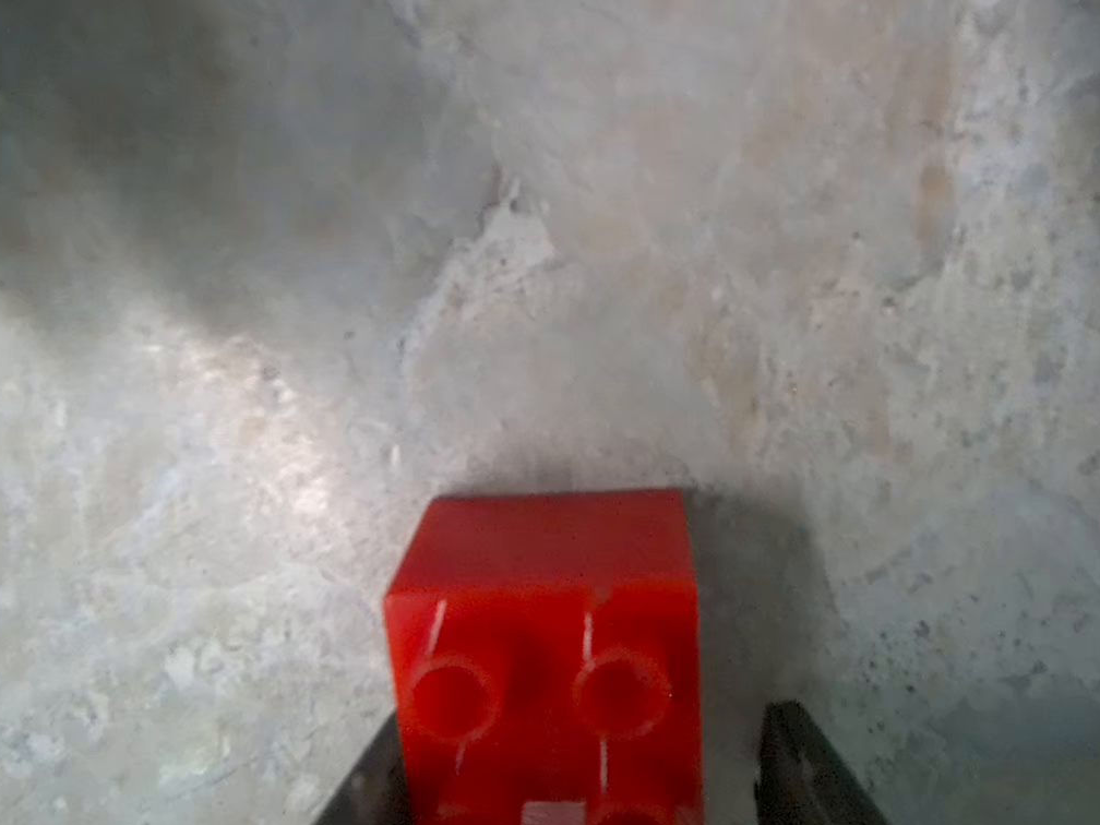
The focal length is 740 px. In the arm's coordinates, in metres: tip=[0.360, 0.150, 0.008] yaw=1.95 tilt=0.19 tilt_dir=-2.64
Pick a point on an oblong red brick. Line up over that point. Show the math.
Oblong red brick: at (547, 586)
Where the gripper would land: (585, 742)
Offset right in the image ≈ -0.004 m
Offset up in the image ≈ 0.032 m
Image right, in the arm's axes = (cos(yaw), sin(yaw)) = (cos(1.95), sin(1.95)) = (-0.370, 0.929)
Image up, in the arm's axes = (-sin(yaw), cos(yaw)) = (-0.929, -0.370)
Move = offset right × image right + offset up × image up = -0.004 × (-0.370, 0.929) + 0.032 × (-0.929, -0.370) = (-0.028, -0.016) m
New position = tip + move = (0.360, 0.150) + (-0.028, -0.016) = (0.332, 0.134) m
Length of the move = √((-0.028)² + (-0.016)²) = 0.032 m
Lined up to begin with (within 0.02 m)? 0.032 ≥ 0.02, so no
